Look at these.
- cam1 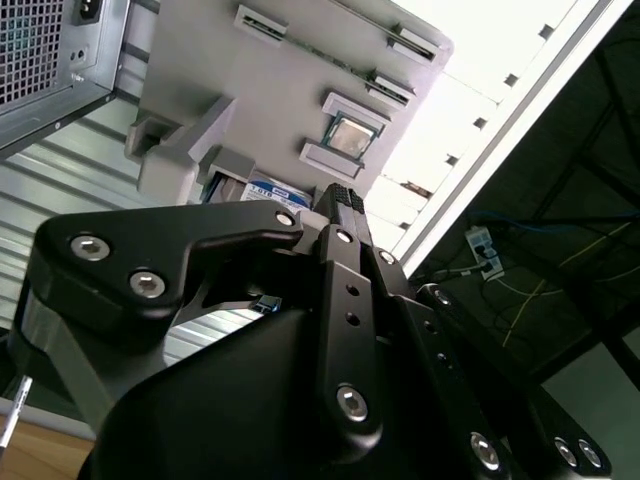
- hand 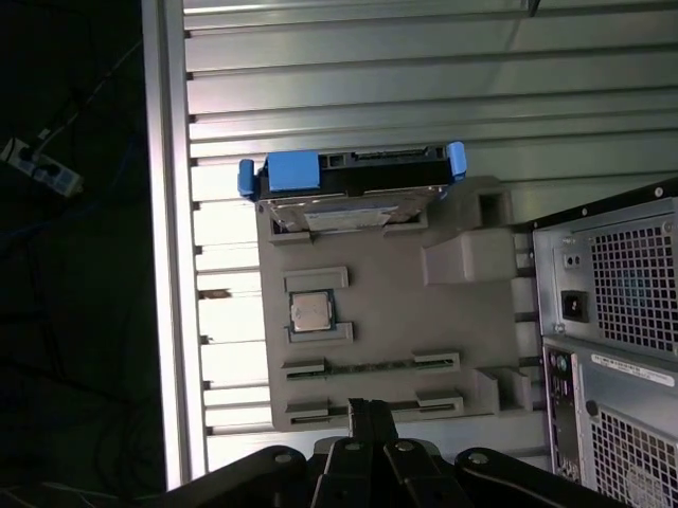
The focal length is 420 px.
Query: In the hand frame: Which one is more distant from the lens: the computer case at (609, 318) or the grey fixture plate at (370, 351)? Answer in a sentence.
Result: The more distant is the grey fixture plate.
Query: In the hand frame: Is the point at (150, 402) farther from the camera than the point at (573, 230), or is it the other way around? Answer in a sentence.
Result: The more distant is the point at (150, 402).
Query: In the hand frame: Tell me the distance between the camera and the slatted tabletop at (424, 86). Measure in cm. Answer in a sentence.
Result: It's about 38.2 cm away.
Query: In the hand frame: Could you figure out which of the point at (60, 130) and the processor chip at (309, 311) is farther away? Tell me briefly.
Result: Looks like the point at (60, 130).
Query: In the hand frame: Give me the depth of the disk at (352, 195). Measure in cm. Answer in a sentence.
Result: I'd say 22.0 cm.
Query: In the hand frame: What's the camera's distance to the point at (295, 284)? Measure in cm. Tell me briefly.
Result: Estimated at 35.7 cm.
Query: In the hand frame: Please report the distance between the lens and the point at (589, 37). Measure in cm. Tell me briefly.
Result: 38.7 cm or so.
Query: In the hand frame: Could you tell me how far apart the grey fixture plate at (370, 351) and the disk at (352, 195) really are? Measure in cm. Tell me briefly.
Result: roughly 18.3 cm
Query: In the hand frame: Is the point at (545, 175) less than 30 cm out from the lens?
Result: No
